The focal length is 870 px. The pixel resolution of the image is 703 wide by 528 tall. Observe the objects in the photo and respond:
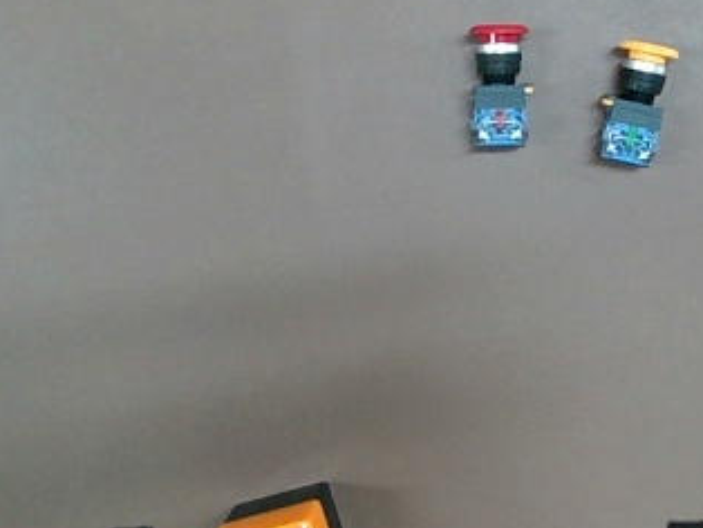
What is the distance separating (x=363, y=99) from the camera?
576 mm

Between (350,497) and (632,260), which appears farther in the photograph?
(350,497)

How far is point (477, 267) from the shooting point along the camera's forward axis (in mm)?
581

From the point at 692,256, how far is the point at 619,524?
195mm

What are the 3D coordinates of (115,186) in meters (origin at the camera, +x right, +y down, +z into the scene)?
(-0.158, -0.053, 0.614)

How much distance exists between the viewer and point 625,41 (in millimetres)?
542

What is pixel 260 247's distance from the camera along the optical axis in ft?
1.979

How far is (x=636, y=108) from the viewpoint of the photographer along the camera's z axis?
52.7cm

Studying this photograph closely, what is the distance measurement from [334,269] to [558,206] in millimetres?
157

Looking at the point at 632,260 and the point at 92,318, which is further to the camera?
the point at 92,318

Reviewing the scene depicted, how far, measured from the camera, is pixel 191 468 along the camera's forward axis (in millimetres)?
635

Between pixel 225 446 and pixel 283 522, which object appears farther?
pixel 225 446

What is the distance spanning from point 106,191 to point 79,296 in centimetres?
7.6

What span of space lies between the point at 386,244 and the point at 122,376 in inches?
8.19

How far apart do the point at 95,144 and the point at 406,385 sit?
268 millimetres

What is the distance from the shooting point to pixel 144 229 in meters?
0.615

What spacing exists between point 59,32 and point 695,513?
21.42 inches

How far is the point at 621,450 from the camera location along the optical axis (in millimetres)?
584

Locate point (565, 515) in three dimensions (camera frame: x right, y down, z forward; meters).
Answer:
(0.149, 0.176, 0.597)

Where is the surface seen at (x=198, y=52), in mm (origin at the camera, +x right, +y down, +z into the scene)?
(-101, -142, 590)

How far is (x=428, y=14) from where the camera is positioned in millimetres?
561
